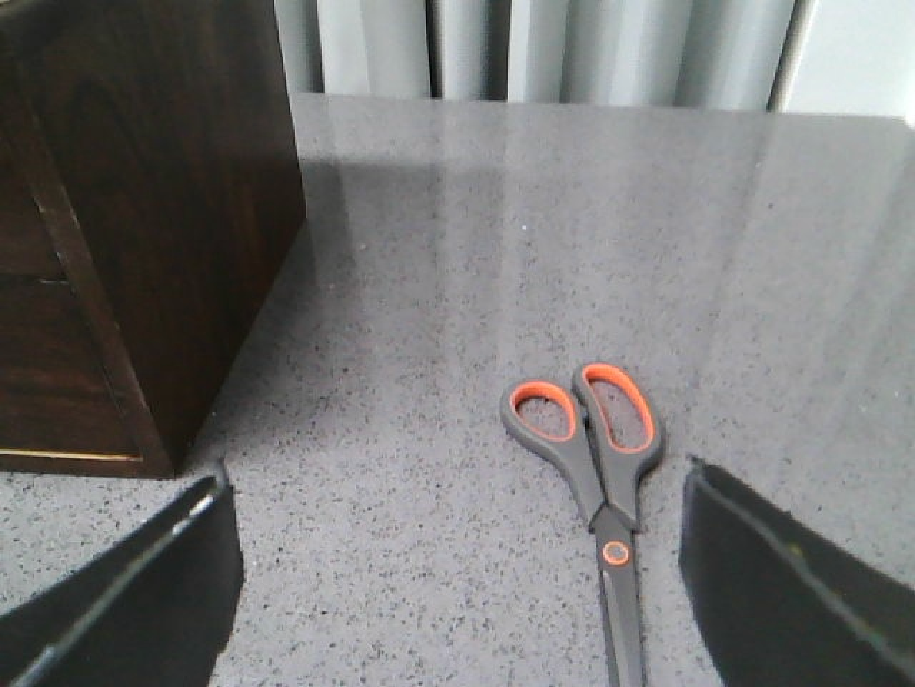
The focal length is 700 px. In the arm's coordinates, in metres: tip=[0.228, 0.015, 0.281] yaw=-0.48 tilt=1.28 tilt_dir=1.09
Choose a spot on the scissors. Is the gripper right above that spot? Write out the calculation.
Scissors: pixel (602, 471)
Spot straight below the gripper: below the image
Error right in the image ≈ 0.062 m
Error up in the image ≈ 0.143 m
Image right, in the arm's axes = (cos(yaw), sin(yaw)) = (cos(-0.48), sin(-0.48)) = (0.887, -0.462)
Image up, in the arm's axes = (-sin(yaw), cos(yaw)) = (0.462, 0.887)
Move = error right · image right + error up · image up = 0.062 · (0.887, -0.462) + 0.143 · (0.462, 0.887) = (0.121, 0.098) m
New position = tip + move = (0.228, 0.015) + (0.121, 0.098) = (0.349, 0.113) m
Length of the move = √(0.121² + 0.098²) = 0.156 m
Lined up (within 0.02 m)? 0.156 ≥ 0.02, so no
